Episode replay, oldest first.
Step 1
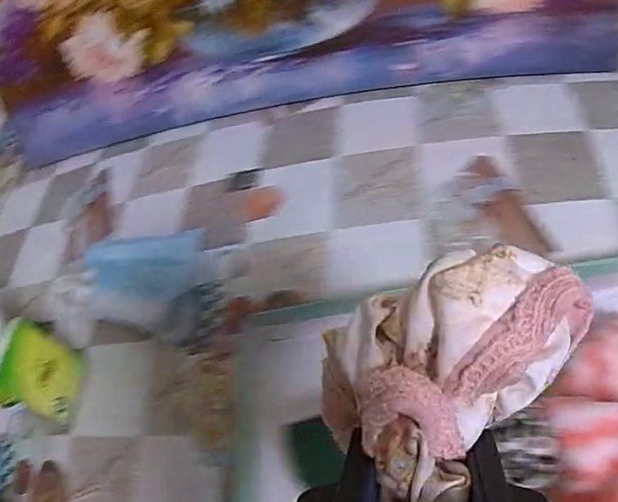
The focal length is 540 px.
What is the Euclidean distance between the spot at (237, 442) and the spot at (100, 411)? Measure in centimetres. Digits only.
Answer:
11.1
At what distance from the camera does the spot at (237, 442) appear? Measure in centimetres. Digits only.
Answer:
29.5
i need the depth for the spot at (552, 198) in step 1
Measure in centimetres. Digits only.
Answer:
32.2
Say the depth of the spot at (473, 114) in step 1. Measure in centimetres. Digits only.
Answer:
39.0
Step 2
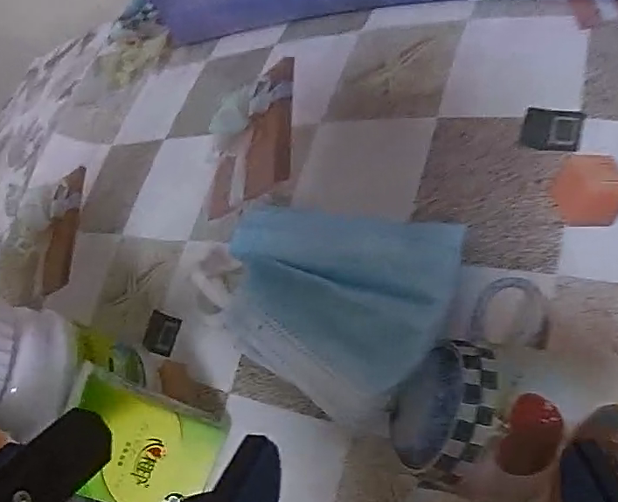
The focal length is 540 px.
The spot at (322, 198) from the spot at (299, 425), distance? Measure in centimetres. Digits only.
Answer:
10.0
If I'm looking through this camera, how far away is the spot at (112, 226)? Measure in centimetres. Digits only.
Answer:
32.8
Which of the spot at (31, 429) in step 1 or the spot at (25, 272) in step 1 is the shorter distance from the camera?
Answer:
spot at (31, 429) in step 1
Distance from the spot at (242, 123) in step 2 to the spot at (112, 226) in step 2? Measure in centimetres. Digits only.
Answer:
10.7
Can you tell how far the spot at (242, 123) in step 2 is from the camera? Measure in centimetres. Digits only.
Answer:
30.0
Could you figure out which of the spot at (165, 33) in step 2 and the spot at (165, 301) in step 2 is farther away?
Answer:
spot at (165, 33) in step 2
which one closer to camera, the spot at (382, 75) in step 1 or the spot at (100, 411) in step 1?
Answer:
spot at (100, 411) in step 1
